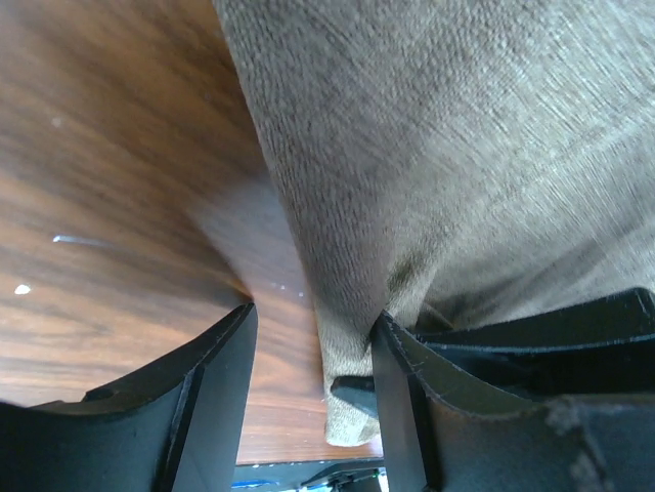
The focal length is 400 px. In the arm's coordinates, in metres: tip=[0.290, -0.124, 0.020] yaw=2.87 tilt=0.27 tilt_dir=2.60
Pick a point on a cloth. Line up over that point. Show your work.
Cloth: at (457, 148)
Spot straight below the gripper: (306, 294)
Offset right in the picture ≈ 0.043 m
Offset up in the picture ≈ 0.064 m
Picture right, in the arm's axes = (cos(yaw), sin(yaw)) = (cos(2.87), sin(2.87)) = (-0.963, 0.268)
Picture up, in the arm's axes = (-sin(yaw), cos(yaw)) = (-0.268, -0.963)
Move = offset right × picture right + offset up × picture up = 0.043 × (-0.963, 0.268) + 0.064 × (-0.268, -0.963) = (-0.059, -0.050) m
Goal = tip + move = (0.290, -0.124) + (-0.059, -0.050) = (0.231, -0.174) m
Distance to move = √((-0.059)² + (-0.050)²) = 0.077 m
Already lined up (within 0.02 m)? 0.077 ≥ 0.02, so no
